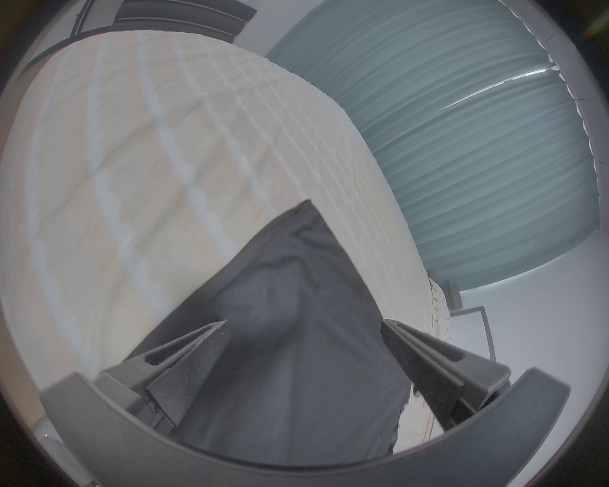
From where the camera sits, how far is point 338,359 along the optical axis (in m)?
0.191

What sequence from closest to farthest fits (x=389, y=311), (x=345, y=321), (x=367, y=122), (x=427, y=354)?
(x=427, y=354), (x=345, y=321), (x=389, y=311), (x=367, y=122)

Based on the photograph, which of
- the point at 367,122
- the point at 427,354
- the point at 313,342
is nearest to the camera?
the point at 427,354

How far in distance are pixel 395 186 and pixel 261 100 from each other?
136.8 cm

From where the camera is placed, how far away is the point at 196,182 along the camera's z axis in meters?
0.140

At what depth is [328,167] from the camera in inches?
14.24

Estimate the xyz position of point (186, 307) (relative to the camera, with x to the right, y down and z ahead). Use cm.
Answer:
(-9.1, 5.0, 10.6)

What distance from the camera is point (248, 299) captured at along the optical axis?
0.141 meters

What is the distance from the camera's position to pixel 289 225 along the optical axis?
0.676 feet

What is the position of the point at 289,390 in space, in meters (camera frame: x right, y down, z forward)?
(-0.015, 0.150, 0.132)

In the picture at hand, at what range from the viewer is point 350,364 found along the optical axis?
20.4cm

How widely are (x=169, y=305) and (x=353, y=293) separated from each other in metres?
0.245

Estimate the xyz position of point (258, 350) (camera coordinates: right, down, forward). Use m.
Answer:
(-0.041, 0.097, 0.128)

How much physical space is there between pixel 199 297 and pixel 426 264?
6.046 ft

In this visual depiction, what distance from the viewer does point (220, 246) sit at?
0.470ft

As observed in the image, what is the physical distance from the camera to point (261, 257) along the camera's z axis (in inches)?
6.52

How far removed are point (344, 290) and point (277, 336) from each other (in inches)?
5.20

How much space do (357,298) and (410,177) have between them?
4.545 feet

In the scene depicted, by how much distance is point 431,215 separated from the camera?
1.207 meters

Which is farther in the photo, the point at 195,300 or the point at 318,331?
the point at 318,331

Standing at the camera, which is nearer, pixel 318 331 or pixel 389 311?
pixel 318 331

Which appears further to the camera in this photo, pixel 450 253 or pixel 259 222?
pixel 450 253

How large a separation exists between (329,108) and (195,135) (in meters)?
0.750
